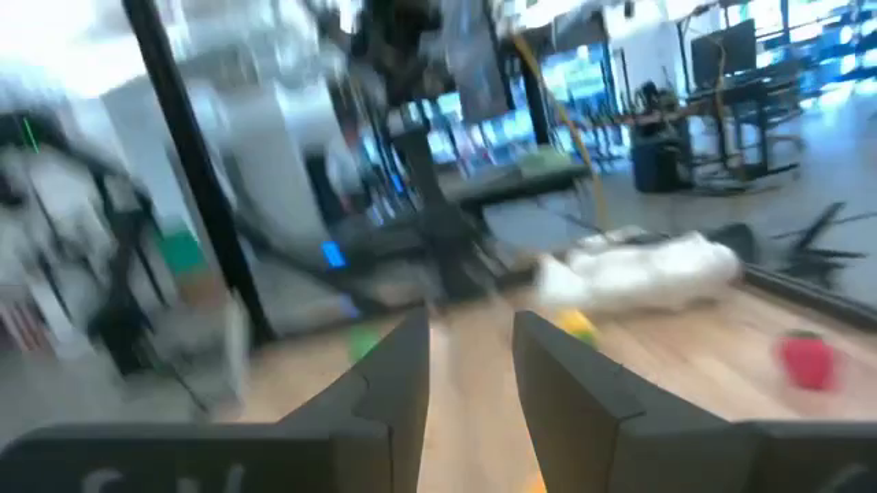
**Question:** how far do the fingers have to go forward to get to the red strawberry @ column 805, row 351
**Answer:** It's 22 centimetres.

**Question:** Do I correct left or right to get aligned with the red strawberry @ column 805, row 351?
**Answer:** Pretty sure it's right.

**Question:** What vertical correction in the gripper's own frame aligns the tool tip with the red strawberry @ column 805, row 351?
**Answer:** Move 15 centimetres down.

